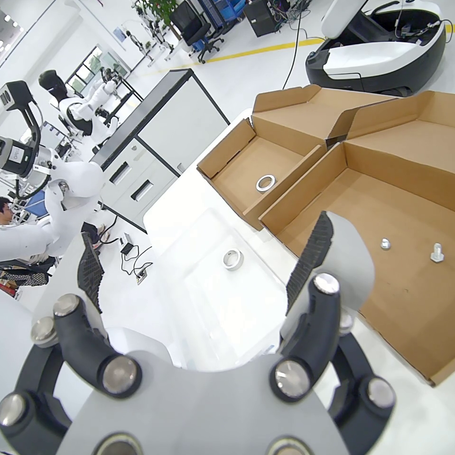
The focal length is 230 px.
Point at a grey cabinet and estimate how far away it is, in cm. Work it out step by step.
Position in the image: (163, 135)
Endpoints: (107, 208), (203, 86)
Span in the image = √((203 − 107)² + (208 − 86)²) = 155 px
True span ≈ 69.3 cm
Distance from the camera = focal length × true span ÷ span in the image = 230 × 69.3 ÷ 155 = 102.8 cm
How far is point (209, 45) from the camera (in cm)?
395.9
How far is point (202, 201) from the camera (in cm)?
70.8
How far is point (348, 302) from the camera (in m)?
0.08
